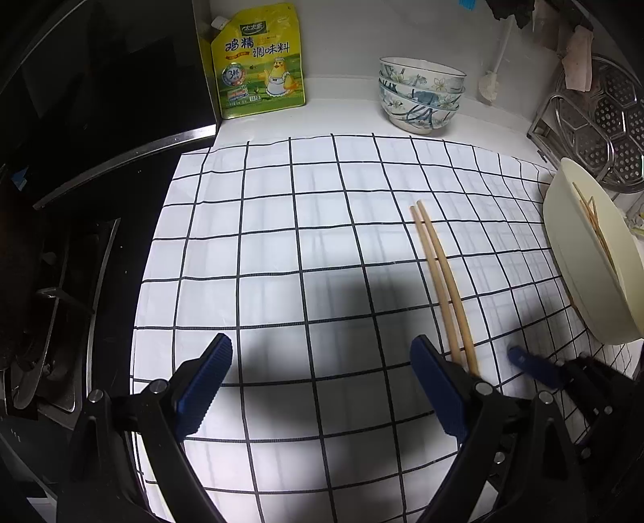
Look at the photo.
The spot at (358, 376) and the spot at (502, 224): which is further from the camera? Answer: The spot at (502, 224)
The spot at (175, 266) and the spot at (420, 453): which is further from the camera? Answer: The spot at (175, 266)
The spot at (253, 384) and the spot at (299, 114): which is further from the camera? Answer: The spot at (299, 114)
